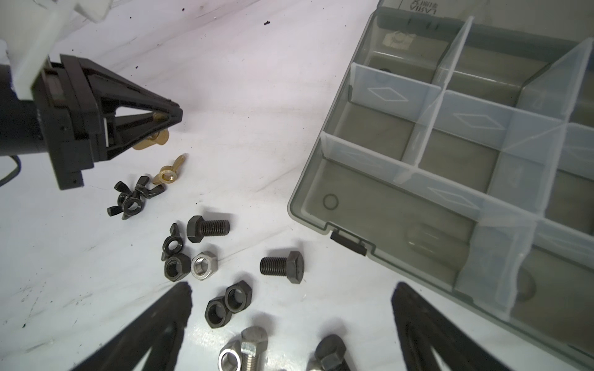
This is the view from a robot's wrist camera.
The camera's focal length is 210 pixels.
Quick sanity check: the spot at pixel 490,110 more than 110 mm out from the camera? Reply YES or NO. YES
Quick sanity check: the spot at pixel 477,57 more than 500 mm out from the camera? Reply YES or NO. NO
Quick sanity check: the spot at pixel 224,42 more than 100 mm out from the camera? Reply YES or NO. YES
Quick sanity check: the spot at pixel 149,284 more than 100 mm out from the camera? Reply YES or NO. YES
Quick sanity check: the spot at pixel 435,321 more than 200 mm out from the camera? Reply YES or NO. NO
Quick sanity check: the spot at pixel 445,210 more than 140 mm out from the camera? Reply YES or NO. YES
What's the distance to the spot at pixel 286,243 from the camera position? In mm, please. Just the number. 216
What distance is there between the spot at pixel 286,243 and the spot at pixel 477,57? In mm, please. Just the number. 244
